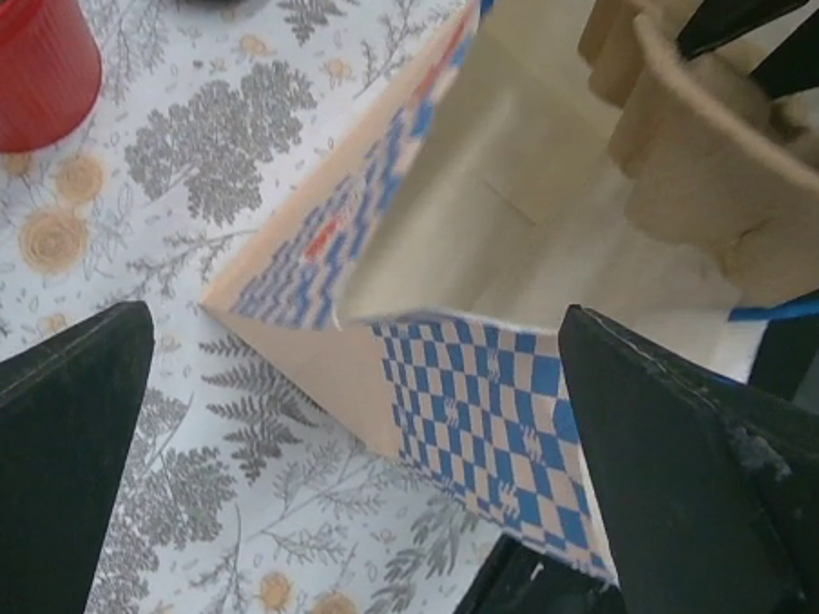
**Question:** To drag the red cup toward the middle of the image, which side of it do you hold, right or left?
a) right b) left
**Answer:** a

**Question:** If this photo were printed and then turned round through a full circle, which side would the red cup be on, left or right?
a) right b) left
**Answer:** b

